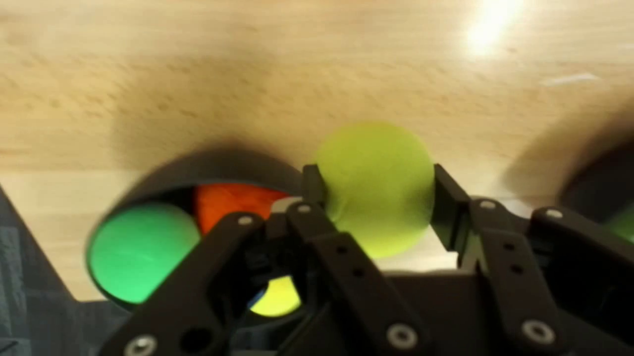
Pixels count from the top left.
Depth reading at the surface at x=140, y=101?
around 9.0 inches

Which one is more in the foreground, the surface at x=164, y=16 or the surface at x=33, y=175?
the surface at x=164, y=16

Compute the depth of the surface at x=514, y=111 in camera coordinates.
around 10.2 inches

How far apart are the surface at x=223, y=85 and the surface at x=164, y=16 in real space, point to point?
around 1.9 inches

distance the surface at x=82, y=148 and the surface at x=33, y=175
around 1.8 inches

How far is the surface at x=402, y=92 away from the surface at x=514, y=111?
around 3.4 inches

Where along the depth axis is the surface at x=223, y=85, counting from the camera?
around 8.9 inches

